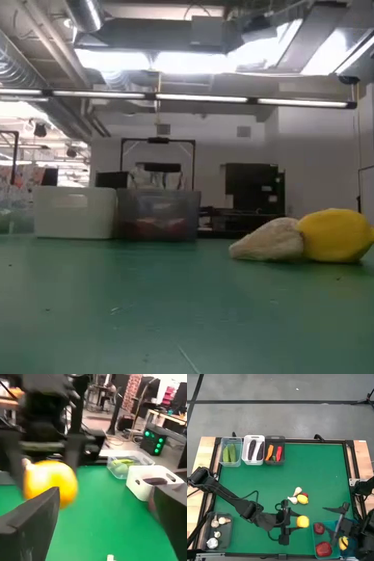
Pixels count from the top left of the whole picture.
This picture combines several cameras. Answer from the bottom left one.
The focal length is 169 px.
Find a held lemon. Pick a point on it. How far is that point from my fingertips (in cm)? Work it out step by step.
Where the fingertips would meet: pixel (109, 496), depth ≈ 10.9 cm
Held lemon: pixel (51, 480), depth ≈ 14.7 cm
Forward = object depth − fingertip depth = 14.7 − 10.9 = 3.8 cm
Right of the fingertips ≈ -4.7 cm
Down from the fingertips ≈ -0.8 cm
Straight-line distance = √(forward² + right² + down²) = √(3.8² + (-4.7)² + (-0.8)²) = 6.1 cm
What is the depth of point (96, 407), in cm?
547.9
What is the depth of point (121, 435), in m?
4.487
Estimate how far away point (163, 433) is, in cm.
346.8
